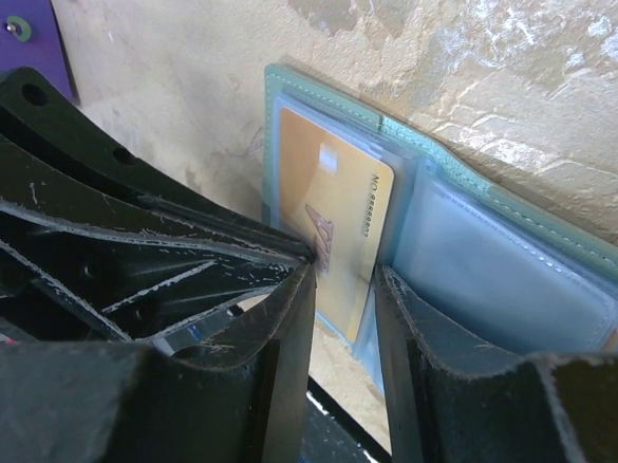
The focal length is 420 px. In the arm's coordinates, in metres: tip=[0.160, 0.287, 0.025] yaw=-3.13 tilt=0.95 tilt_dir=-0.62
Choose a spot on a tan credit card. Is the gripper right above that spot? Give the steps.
Tan credit card: at (338, 220)
Going straight down, the gripper lands at: (357, 268)
Offset right in the picture ≈ -0.008 m
Offset up in the picture ≈ 0.018 m
Picture right, in the arm's axes = (cos(yaw), sin(yaw)) = (cos(-3.13), sin(-3.13)) = (-1.000, -0.012)
Picture up, in the arm's axes = (-sin(yaw), cos(yaw)) = (0.012, -1.000)
Move = offset right * picture right + offset up * picture up = -0.008 * (-1.000, -0.012) + 0.018 * (0.012, -1.000) = (0.008, -0.018) m
New position = tip + move = (0.160, 0.287) + (0.008, -0.018) = (0.168, 0.269) m
Distance to move = sqrt(0.008^2 + (-0.018)^2) = 0.01970 m
Lined up (within 0.02 m)? 0.01970 < 0.02, so yes
